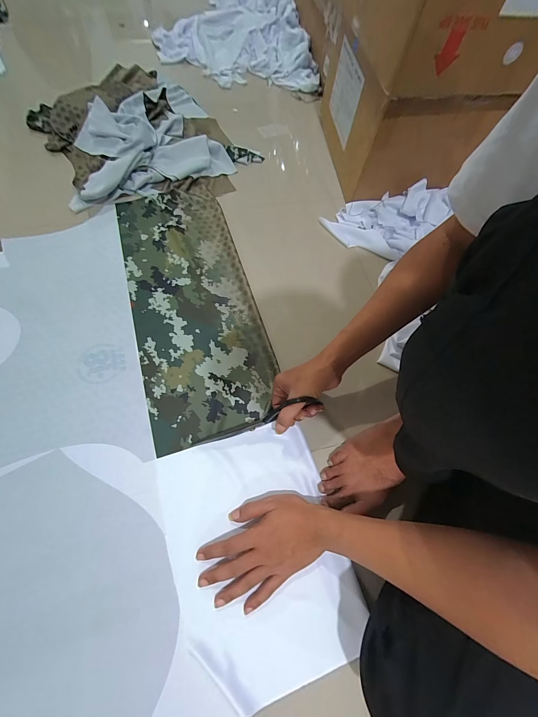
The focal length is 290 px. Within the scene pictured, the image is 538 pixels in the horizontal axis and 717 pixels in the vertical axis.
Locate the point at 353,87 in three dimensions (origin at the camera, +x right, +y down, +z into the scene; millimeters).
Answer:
(187, -604, 639)

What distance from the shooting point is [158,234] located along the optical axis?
65.3cm

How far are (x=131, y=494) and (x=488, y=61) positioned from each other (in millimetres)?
875

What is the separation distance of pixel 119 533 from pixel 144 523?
36 mm

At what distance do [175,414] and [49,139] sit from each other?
30.54 inches

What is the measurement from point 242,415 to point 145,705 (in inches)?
14.82

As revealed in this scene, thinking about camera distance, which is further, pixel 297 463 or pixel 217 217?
pixel 217 217

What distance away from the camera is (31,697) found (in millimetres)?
342

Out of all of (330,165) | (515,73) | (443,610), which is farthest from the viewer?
(330,165)

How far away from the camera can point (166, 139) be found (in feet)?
2.451

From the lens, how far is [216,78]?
34.59 inches

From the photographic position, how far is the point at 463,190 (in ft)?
0.997

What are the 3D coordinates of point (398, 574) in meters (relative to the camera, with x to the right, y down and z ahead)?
(0.138, 0.231, 0.307)

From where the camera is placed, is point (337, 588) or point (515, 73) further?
point (515, 73)

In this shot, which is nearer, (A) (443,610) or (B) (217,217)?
(A) (443,610)

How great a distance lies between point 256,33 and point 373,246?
860 mm

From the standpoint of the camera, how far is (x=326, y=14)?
2.745ft

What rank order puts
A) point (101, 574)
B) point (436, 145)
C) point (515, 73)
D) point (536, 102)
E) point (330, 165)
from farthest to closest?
1. point (330, 165)
2. point (436, 145)
3. point (515, 73)
4. point (101, 574)
5. point (536, 102)

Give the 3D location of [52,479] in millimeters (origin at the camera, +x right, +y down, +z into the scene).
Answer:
(-330, 184, 437)

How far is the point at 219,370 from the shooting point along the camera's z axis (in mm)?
539

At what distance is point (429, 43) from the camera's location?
0.415 metres

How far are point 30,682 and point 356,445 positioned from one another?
1.702 feet

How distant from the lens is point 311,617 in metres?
0.402
